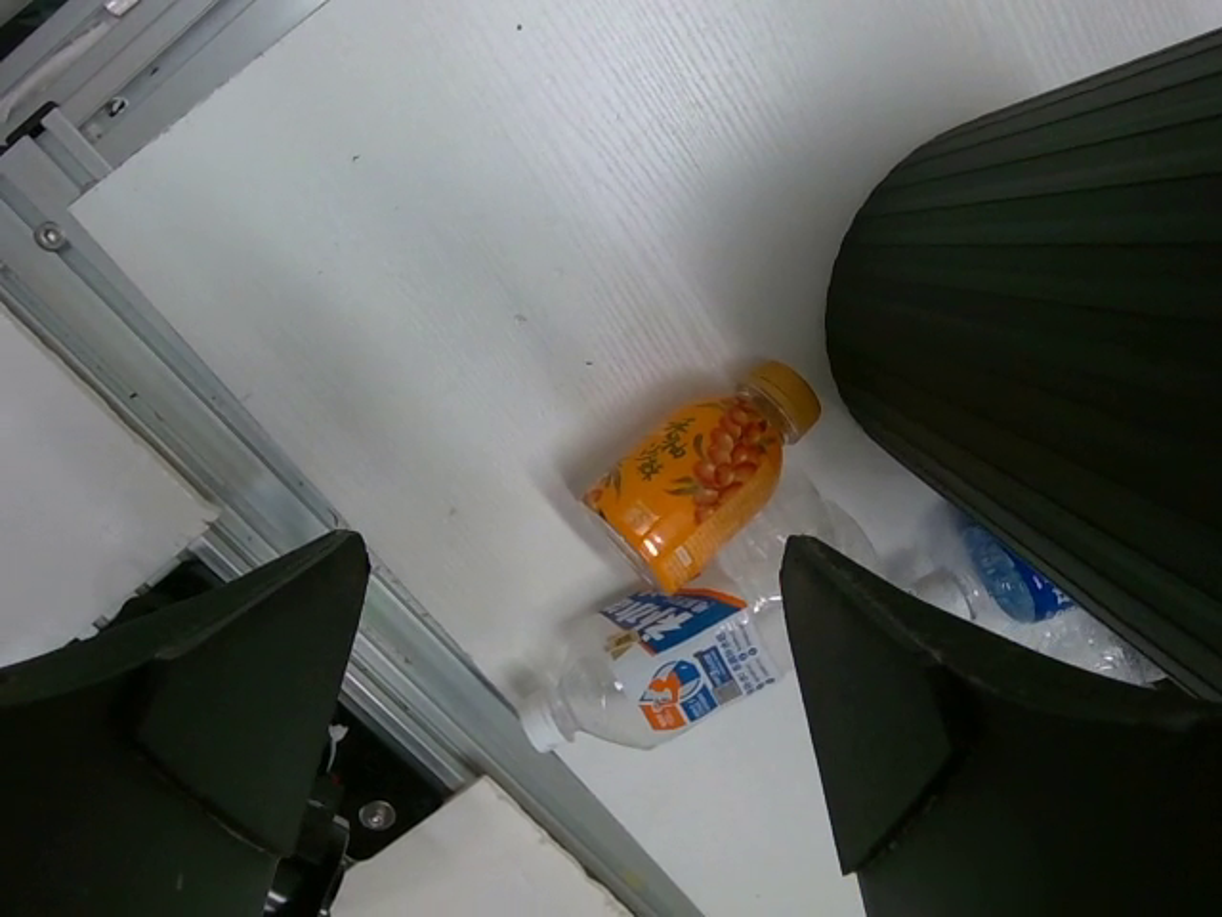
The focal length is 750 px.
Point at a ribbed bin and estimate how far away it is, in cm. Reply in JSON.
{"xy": [1024, 300], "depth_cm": 21.9}
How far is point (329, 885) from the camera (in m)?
0.296
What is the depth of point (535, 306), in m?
0.363
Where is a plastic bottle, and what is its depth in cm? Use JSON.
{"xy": [663, 660], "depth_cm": 35.7}
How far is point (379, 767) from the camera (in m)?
0.422
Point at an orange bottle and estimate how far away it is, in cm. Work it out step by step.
Position in the image: (694, 482)
Endpoints: (667, 417), (756, 511)
Size in the image = sqrt((756 - 667)^2 + (511 - 417)^2) = 129 px
Physical size ≈ 6.0 cm
Distance = focal length * physical size / size in the image = 750 * 6.0 / 129 = 34.9 cm
